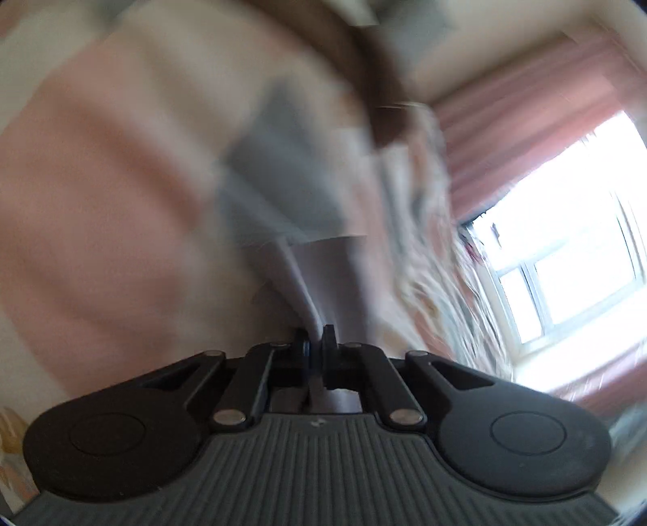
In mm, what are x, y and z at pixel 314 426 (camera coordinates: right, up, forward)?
(-1, -36, 57)

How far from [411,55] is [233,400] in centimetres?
141.1

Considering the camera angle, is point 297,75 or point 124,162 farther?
point 297,75

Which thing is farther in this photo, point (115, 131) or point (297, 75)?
point (297, 75)

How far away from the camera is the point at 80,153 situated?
102mm

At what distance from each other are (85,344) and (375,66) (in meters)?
0.33

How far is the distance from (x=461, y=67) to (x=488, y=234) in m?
1.35

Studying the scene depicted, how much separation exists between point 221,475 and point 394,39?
1.24 m

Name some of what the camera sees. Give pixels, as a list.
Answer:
- cloth (323, 278)
- window (566, 263)

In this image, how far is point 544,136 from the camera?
4.581 ft

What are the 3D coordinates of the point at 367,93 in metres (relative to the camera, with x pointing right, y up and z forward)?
(0.052, 0.173, 0.282)

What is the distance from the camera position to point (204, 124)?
0.16m

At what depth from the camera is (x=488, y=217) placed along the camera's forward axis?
2.19 meters

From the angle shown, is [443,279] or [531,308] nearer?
[443,279]

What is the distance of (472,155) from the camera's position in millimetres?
1657

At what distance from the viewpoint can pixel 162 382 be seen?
72 millimetres

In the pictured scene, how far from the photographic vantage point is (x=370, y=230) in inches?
12.52

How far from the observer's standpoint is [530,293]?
2327 mm
